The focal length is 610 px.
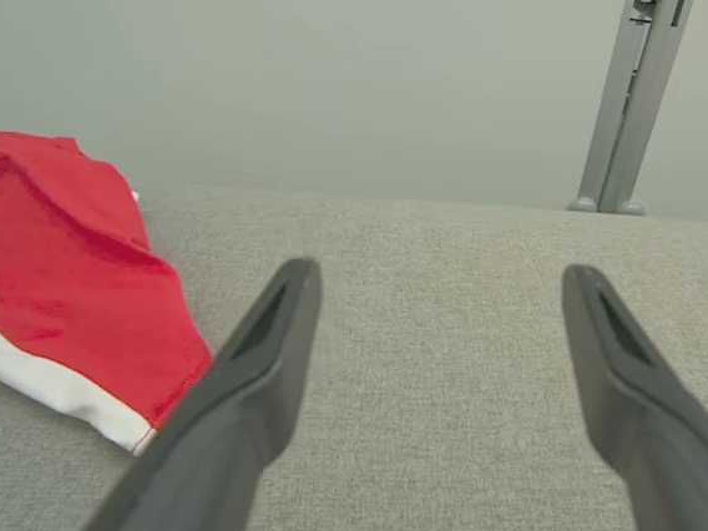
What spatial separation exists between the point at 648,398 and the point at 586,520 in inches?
6.90

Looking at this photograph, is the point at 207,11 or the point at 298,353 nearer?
the point at 298,353

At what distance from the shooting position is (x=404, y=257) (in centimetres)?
37.1

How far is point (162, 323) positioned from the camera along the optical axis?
0.268 meters

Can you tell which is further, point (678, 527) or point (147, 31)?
point (147, 31)

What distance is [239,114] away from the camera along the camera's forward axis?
72.7 centimetres

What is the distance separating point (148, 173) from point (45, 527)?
609 mm

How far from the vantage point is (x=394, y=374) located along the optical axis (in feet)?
0.924

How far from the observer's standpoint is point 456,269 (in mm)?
359

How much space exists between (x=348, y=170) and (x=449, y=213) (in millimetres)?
339

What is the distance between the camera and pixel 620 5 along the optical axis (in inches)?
24.64

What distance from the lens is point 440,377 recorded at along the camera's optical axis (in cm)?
28.1

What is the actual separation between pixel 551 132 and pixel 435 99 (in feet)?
0.484

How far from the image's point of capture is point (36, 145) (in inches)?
13.29

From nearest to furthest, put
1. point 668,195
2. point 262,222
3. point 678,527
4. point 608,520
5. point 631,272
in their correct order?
point 678,527 → point 608,520 → point 631,272 → point 262,222 → point 668,195

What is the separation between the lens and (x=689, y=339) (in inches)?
12.07

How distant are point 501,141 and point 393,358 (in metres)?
0.497

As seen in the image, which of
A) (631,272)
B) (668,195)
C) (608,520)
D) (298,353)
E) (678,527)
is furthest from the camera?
(668,195)

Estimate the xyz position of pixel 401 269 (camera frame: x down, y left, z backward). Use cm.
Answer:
(0.2, -2.9, -35.7)

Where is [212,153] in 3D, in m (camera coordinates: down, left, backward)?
(-0.137, 0.169, -0.758)

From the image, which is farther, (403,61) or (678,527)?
(403,61)

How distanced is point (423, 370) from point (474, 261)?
0.107m

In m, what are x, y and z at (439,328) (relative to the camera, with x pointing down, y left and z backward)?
(0.032, -0.045, -0.310)
